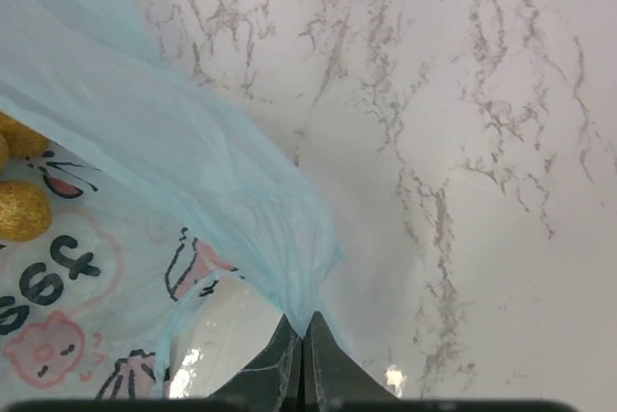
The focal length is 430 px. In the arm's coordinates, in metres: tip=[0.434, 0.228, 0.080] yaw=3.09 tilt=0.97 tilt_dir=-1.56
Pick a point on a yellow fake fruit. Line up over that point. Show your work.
Yellow fake fruit: at (28, 144)
Spot straight below the gripper: (315, 317)
Gap right in the image ≈ -0.130 m
Gap up in the image ≈ 0.080 m
Image right, in the arm's axes = (cos(yaw), sin(yaw)) = (cos(3.09), sin(3.09)) = (-0.999, 0.052)
Image up, in the arm's axes = (-sin(yaw), cos(yaw)) = (-0.052, -0.999)
Move = gap right * image right + gap up * image up = -0.130 * (-0.999, 0.052) + 0.080 * (-0.052, -0.999) = (0.126, -0.087) m
New position = tip + move = (0.434, 0.228) + (0.126, -0.087) = (0.560, 0.141) m
Distance to move = sqrt(0.126^2 + (-0.087)^2) = 0.153 m
Already lined up (within 0.02 m)? 0.153 >= 0.02, so no
